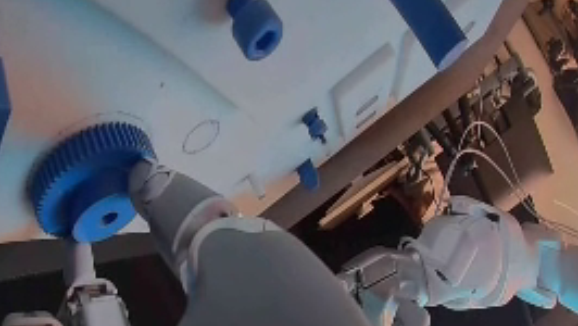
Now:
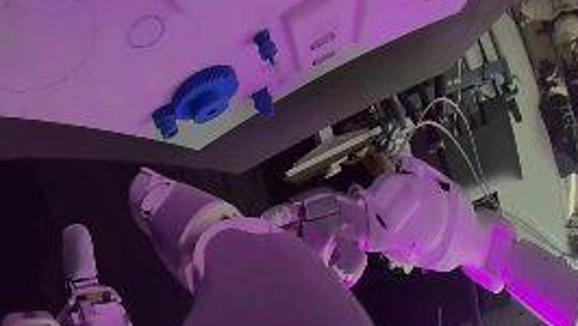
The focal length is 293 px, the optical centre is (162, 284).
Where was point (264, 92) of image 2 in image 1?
[307, 163]
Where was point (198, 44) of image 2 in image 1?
[251, 137]
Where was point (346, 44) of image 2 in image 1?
[385, 100]
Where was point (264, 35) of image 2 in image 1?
[312, 114]
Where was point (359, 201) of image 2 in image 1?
[414, 255]
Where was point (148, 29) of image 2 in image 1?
[204, 134]
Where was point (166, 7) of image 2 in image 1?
[222, 109]
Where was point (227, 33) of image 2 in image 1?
[278, 120]
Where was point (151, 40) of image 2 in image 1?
[205, 143]
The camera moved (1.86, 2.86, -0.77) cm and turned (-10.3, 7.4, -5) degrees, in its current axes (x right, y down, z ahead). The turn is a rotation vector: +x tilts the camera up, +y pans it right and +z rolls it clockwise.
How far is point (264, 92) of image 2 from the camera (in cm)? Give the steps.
Match in image 1: (307, 163)
Lens distortion: too large to triangulate
Depth ≈ 27.9 cm
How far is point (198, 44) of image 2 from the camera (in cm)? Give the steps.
Match in image 1: (251, 137)
Lens distortion: too large to triangulate
Depth ≈ 17.4 cm
